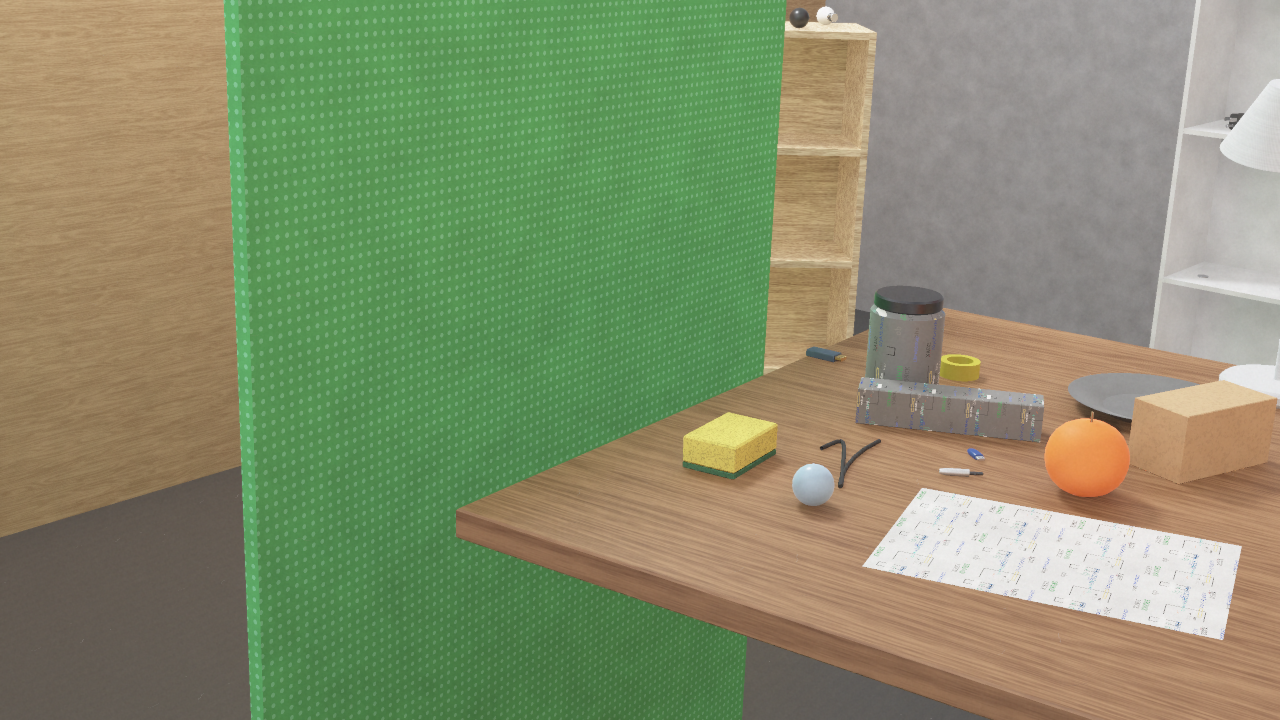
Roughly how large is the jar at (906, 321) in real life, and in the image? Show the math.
Physical span ≈ 10.6 cm
Opposite edges: (901, 380), (910, 286)
Apparent span = √((910 − 901)² + (380 − 286)²) = 94 px
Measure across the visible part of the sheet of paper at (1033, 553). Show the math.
Physical span ≈ 29.6 cm
Opposite edges: (893, 525), (1231, 593)
Apparent span = √((1231 − 893)² + (593 − 525)²) = 345 px
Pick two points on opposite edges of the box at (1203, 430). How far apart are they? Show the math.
Physical span ≈ 9.4 cm
Opposite edges: (1194, 386), (1212, 475)
Apparent span = √((1212 − 1194)² + (475 − 386)²) = 91 px
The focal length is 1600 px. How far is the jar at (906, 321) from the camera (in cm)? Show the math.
Depth = focal length × physical span ÷ apparent span = 1600 × 10.6 ÷ 94 = 180.4 cm
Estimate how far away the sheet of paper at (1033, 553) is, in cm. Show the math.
Depth = focal length × physical span ÷ apparent span = 1600 × 29.6 ÷ 345 = 137.3 cm
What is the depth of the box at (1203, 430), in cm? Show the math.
Depth = focal length × physical span ÷ apparent span = 1600 × 9.4 ÷ 91 = 165.3 cm
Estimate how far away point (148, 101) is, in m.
3.557
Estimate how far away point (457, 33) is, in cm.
173.8
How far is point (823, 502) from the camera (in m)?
1.506
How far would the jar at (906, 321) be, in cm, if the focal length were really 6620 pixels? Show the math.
Depth = focal length × physical span ÷ apparent span = 6620 × 10.6 ÷ 94 = 746.5 cm
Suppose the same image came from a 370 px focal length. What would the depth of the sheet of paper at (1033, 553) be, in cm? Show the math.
Depth = focal length × physical span ÷ apparent span = 370 × 29.6 ÷ 345 = 31.7 cm
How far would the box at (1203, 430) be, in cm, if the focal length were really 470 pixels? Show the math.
Depth = focal length × physical span ÷ apparent span = 470 × 9.4 ÷ 91 = 48.5 cm
